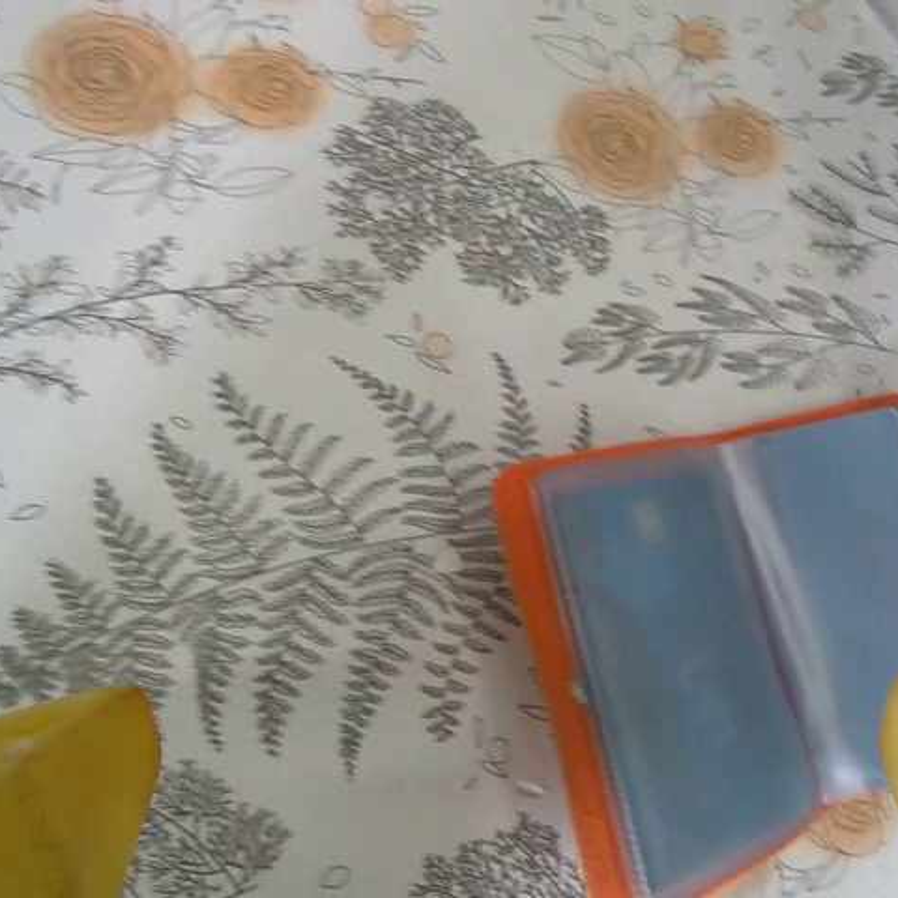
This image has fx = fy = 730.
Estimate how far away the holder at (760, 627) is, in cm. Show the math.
True span ≈ 9.8 cm
Edges: (770, 421), (862, 790)
Span in the image = √((862 - 770)² + (790 - 421)²) = 380 px
Depth = focal length · true span / span in the image = 730 · 9.8 / 380 = 18.8 cm
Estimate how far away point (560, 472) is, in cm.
17.4
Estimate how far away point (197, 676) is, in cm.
16.7
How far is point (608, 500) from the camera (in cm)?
17.6
